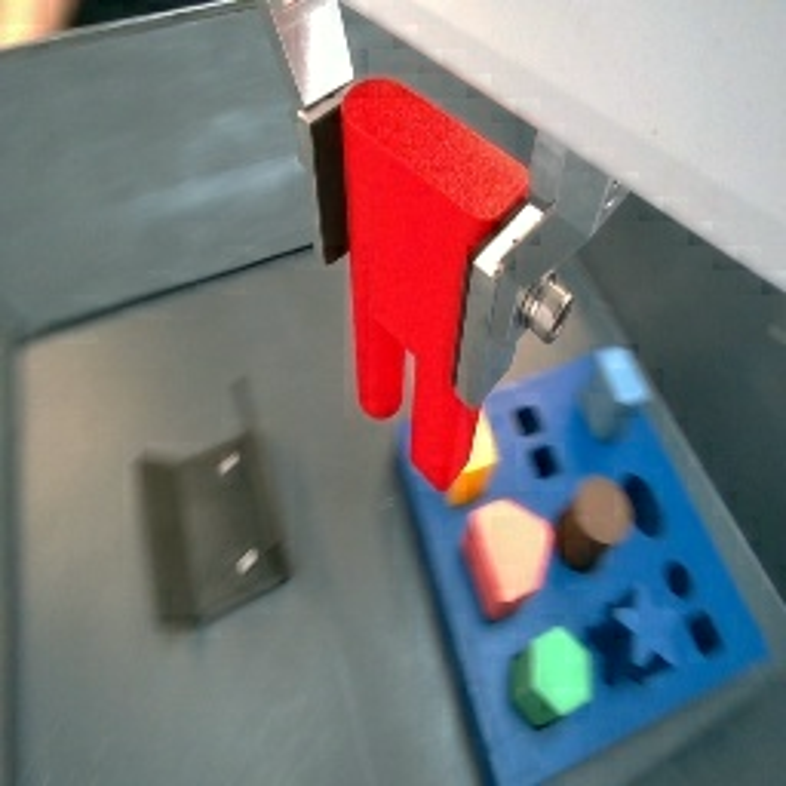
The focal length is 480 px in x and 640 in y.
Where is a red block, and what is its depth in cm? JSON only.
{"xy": [425, 188], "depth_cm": 11.5}
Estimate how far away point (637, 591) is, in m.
0.33
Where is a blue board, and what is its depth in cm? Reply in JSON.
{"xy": [670, 563], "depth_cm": 39.2}
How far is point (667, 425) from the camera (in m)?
0.50
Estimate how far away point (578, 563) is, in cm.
37.5
